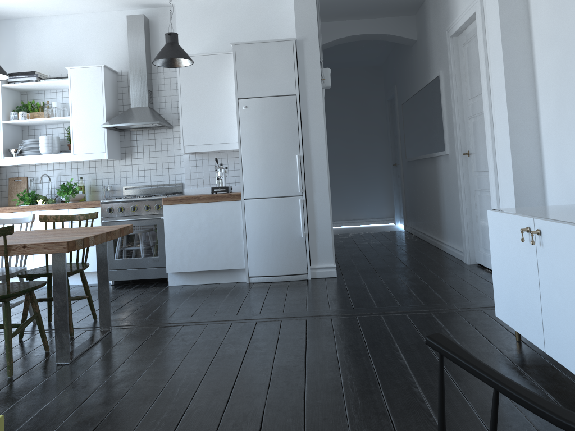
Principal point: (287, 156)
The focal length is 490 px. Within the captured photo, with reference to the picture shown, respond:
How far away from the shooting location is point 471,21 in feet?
15.2

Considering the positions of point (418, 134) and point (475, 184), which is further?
point (418, 134)

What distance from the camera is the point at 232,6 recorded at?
565cm

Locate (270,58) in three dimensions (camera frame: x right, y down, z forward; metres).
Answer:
(-0.16, -0.98, 4.89)

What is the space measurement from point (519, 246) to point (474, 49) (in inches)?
107

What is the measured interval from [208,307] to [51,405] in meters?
1.72

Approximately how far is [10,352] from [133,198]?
2427 millimetres

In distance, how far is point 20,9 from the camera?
18.4 ft

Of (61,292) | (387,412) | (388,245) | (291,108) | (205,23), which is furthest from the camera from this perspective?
(388,245)

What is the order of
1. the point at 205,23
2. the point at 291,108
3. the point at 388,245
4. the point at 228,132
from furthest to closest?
1. the point at 388,245
2. the point at 205,23
3. the point at 228,132
4. the point at 291,108

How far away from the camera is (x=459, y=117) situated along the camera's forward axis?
16.7 ft

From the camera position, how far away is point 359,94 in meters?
9.73

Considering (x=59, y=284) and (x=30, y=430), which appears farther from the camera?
(x=59, y=284)

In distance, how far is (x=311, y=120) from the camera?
16.1ft

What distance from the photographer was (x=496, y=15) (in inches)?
136

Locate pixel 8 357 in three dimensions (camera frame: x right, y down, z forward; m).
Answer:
(-1.53, 1.10, 2.71)

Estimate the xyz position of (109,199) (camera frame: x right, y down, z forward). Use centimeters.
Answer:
(-184, 45, 513)

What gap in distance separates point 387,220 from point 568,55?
22.7 feet

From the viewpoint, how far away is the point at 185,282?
4907mm

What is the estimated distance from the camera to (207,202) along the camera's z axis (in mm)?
4861

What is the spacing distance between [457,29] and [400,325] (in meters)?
3.04

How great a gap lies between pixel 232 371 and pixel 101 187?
3784 millimetres

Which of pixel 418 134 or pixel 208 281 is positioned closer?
pixel 208 281
